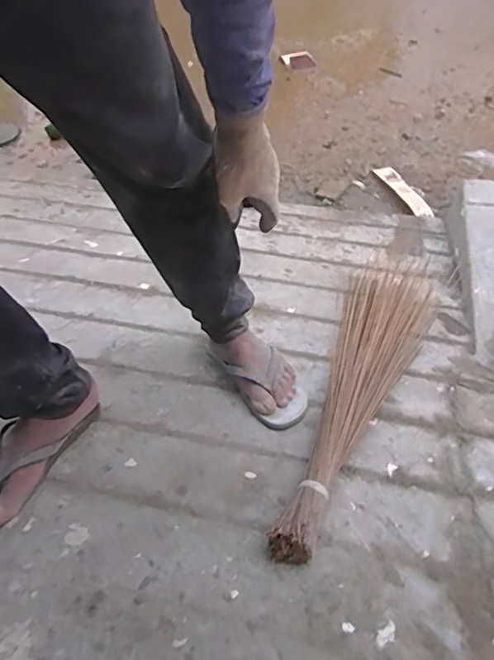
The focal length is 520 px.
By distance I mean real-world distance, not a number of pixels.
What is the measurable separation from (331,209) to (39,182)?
0.86 m

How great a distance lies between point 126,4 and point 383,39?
7.218ft

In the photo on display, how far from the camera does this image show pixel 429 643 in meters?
0.54

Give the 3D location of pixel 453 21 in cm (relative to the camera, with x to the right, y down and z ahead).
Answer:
(89.2, -133.2, 225.0)

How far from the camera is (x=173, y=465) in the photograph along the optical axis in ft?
2.36

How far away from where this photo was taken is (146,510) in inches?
26.07

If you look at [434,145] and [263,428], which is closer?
[263,428]

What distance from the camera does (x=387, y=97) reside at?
1.94 meters

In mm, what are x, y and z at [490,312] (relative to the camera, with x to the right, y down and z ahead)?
(477, -35, 1018)

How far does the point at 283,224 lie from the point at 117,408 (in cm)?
75.4

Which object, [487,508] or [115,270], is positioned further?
[115,270]

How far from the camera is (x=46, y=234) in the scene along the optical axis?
50.41 inches

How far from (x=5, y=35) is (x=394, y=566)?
663 mm

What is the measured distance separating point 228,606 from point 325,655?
11.2cm

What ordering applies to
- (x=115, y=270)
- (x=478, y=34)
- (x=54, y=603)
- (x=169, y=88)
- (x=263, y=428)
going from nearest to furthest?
(x=169, y=88) → (x=54, y=603) → (x=263, y=428) → (x=115, y=270) → (x=478, y=34)

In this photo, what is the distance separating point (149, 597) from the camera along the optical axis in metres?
0.57

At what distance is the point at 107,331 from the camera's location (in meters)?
0.97

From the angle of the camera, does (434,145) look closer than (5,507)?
No

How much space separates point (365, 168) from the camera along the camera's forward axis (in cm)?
164.4

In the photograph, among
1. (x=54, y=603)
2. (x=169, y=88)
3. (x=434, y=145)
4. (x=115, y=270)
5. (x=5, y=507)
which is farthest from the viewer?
(x=434, y=145)

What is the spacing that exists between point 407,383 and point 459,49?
1.83 meters

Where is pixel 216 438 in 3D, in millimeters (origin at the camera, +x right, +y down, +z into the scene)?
(-44, 158, 758)

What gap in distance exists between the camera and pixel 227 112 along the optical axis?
483 mm
